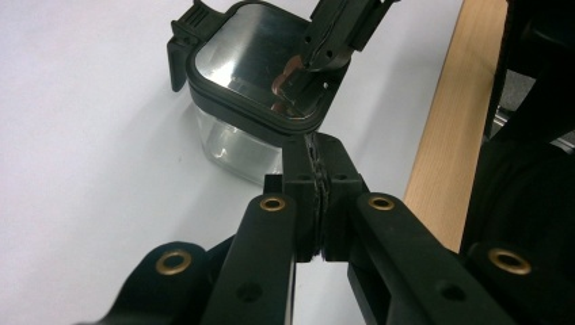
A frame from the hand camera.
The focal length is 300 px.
How far does the camera sit from the surface at (148, 23) (centimetres)? Answer in a sentence.
The depth of the surface at (148, 23) is 26.6 centimetres.

How far does the camera sit from the surface at (347, 309) (centimetres)? Answer in a sentence.
The depth of the surface at (347, 309) is 18.9 centimetres.

How far does the camera sit from the surface at (22, 215) (centimetres)? Answer in a sentence.
The depth of the surface at (22, 215) is 17.9 centimetres.

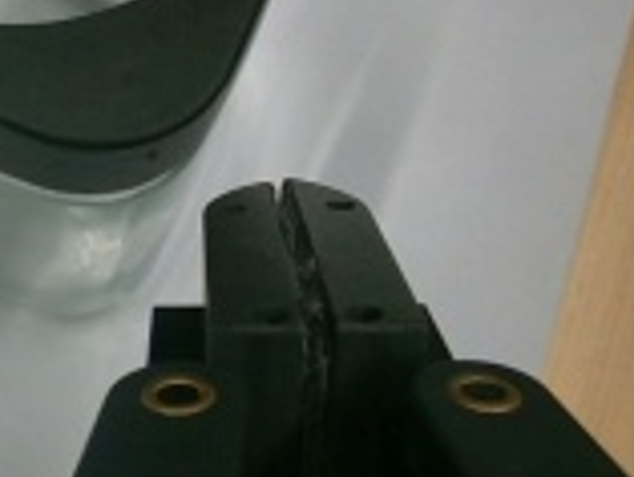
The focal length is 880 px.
How far does the camera sit from the surface at (405, 446) (centimetres)? Answer in a sentence.
The depth of the surface at (405, 446) is 6.2 centimetres.

How far does the camera sit from the surface at (547, 382) (centimetres)? Answer in a sentence.
The depth of the surface at (547, 382) is 20.6 centimetres.

How far does the camera sit from the surface at (54, 386) (centimetres)? Answer in a sentence.
The depth of the surface at (54, 386) is 16.0 centimetres.

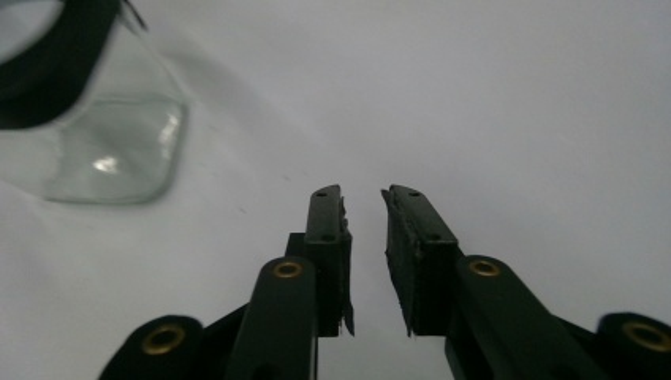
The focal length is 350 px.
How far does the camera sit from the surface at (358, 26) (centimetres)? Answer in a sentence.
The depth of the surface at (358, 26) is 22.9 centimetres.

How far does the camera sit from the surface at (394, 330) (centimetres)? Answer in a sentence.
The depth of the surface at (394, 330) is 15.2 centimetres.

How far does the camera sit from the surface at (24, 300) (centimetres)? Answer in a sentence.
The depth of the surface at (24, 300) is 15.6 centimetres.

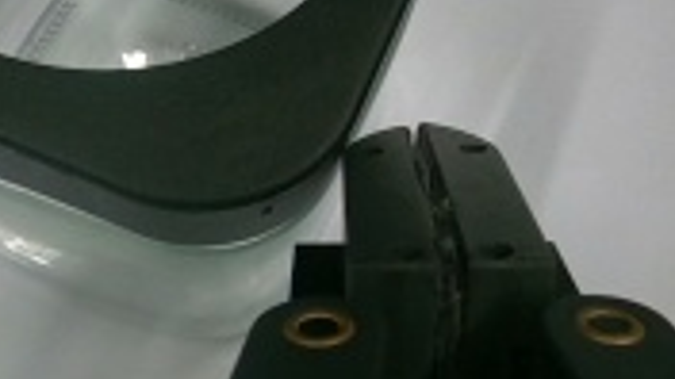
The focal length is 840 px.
How far does the camera sit from the surface at (381, 74) (centimetres)? Answer in a sentence.
The depth of the surface at (381, 74) is 9.1 centimetres.

How far does the camera sit from the surface at (657, 124) (centimetres)? Answer in a sentence.
The depth of the surface at (657, 124) is 18.6 centimetres.

How far does the camera sit from the surface at (607, 24) (centimetres)? Answer in a sentence.
The depth of the surface at (607, 24) is 19.4 centimetres.

